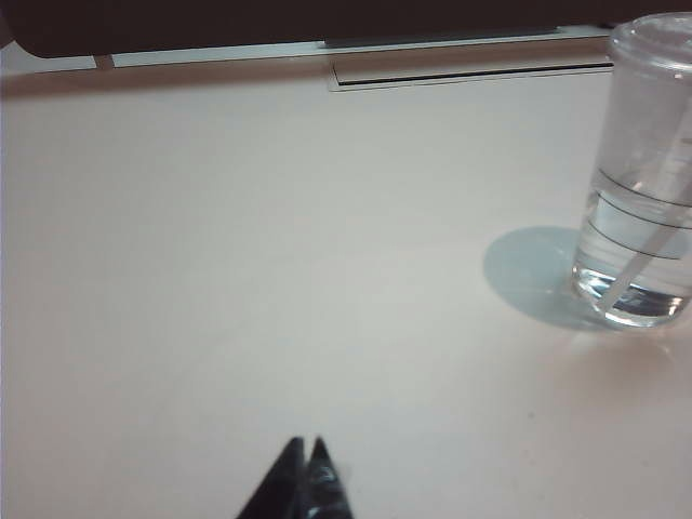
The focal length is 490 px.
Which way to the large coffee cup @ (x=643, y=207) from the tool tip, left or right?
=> Right.
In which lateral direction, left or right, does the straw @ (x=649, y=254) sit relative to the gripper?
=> Right.
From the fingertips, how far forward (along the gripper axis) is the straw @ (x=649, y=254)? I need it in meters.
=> 0.163 m.
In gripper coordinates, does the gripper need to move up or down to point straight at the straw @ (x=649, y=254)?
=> Down.
